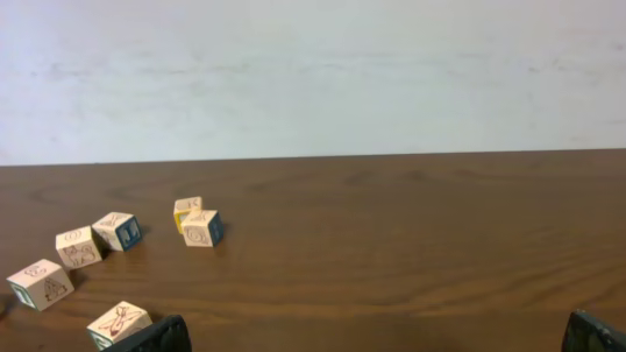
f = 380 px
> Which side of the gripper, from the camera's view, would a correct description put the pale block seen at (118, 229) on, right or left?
left
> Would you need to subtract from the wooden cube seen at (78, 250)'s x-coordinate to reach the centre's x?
no
